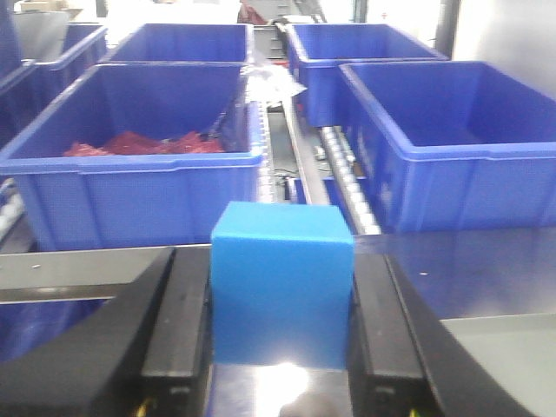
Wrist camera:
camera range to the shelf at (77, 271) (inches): 25.2
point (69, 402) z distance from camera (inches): 2.2
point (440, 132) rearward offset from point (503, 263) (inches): 17.5
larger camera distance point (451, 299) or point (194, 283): point (451, 299)
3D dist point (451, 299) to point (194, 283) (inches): 18.6
